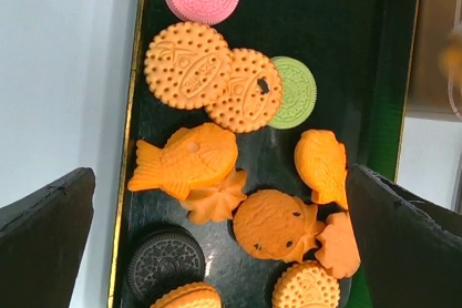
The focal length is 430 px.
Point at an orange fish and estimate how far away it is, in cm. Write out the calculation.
Position in the image: (199, 155)
Opposite edges: (131, 179), (237, 148)
Size in the image = √((237 − 131)² + (179 − 148)²) = 110 px
Real size ≈ 6.0 cm
Depth = focal length × real size / size in the image = 430 × 6.0 / 110 = 23.5 cm
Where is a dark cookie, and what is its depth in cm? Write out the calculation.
Position in the image: (167, 260)
Opposite edges: (126, 280), (199, 247)
Size in the image = √((199 − 126)² + (280 − 247)²) = 80 px
Real size ≈ 4.4 cm
Depth = focal length × real size / size in the image = 430 × 4.4 / 80 = 23.7 cm
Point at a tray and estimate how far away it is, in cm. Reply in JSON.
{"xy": [355, 41], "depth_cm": 29.4}
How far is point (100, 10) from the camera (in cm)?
23.6
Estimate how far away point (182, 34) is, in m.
0.235
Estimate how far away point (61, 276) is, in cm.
11.9
